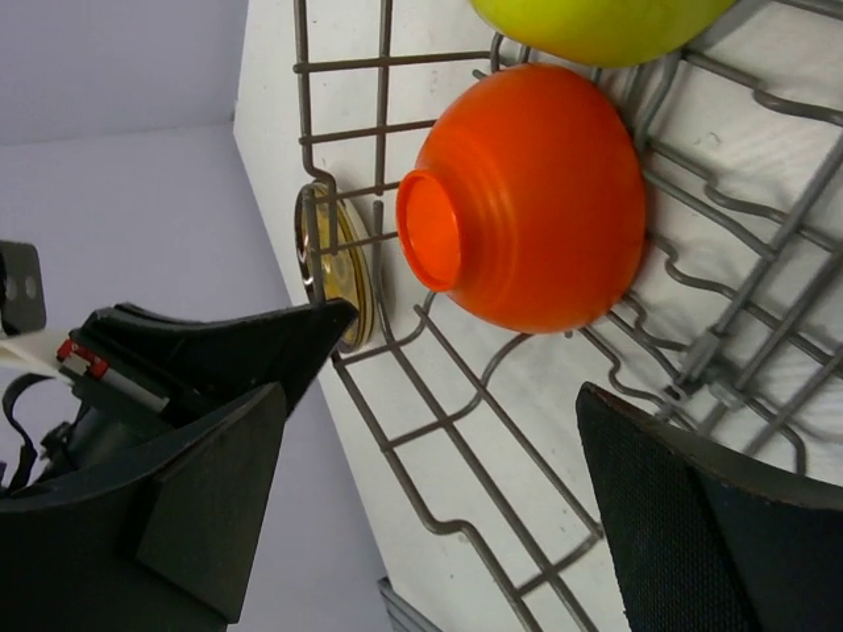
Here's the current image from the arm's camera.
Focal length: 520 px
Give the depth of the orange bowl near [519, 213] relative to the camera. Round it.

Maybe 17 centimeters.

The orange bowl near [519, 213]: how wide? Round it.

9 centimeters wide.

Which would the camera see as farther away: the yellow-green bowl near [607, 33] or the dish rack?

It would be the dish rack.

